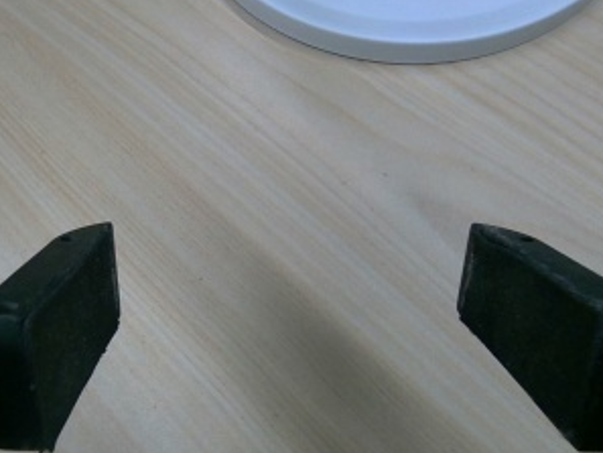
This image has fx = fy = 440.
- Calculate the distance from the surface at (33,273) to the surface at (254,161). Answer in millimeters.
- 116 mm.
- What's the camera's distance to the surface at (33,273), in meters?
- 0.071 m.
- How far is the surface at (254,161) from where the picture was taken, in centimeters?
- 17.8 cm.
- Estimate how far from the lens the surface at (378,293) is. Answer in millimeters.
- 165 mm.
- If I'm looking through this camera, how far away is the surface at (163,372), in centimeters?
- 15.4 cm.
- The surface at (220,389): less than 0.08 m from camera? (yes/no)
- No.
